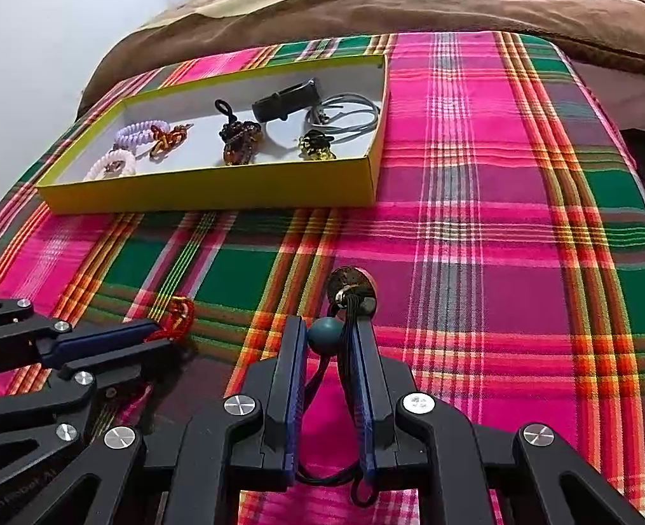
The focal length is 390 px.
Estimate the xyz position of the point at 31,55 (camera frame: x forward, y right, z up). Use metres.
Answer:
(1.096, -1.201, 0.814)

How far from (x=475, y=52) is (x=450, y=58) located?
3.2cm

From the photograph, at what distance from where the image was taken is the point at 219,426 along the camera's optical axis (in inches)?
2.94

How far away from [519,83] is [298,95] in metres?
0.19

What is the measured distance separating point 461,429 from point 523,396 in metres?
0.08

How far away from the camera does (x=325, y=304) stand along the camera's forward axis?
6.98 inches

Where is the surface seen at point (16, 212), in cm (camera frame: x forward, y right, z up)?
(31.3, -31.8, 4.4)

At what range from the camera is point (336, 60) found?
0.29 meters

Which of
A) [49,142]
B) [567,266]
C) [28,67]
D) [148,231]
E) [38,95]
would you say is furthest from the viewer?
[49,142]

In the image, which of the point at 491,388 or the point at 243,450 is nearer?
the point at 243,450

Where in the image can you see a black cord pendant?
[353, 291]

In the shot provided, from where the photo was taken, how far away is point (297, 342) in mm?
108

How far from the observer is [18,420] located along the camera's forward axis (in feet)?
0.31

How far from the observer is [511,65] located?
299 millimetres

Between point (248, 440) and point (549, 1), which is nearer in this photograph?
point (248, 440)

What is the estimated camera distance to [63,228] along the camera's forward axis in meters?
0.27

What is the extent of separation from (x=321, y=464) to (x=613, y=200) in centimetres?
20.2

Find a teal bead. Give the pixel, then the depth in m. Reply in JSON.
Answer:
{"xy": [327, 333], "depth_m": 0.121}

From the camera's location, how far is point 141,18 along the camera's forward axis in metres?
1.63
